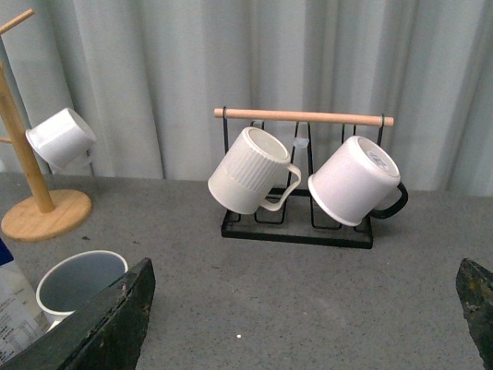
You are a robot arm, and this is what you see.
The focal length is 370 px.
Prompt: Give the along-axis distance from the fingertip plane to the white ribbed mug seen at <251, 172>. Answer in cm. No need to be exact. Return JSON.
Response: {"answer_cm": 34}

Prompt: So is the white ribbed mug seen at <251, 172> left of the fingers, or right of them? Return JSON.
Response: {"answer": "left"}

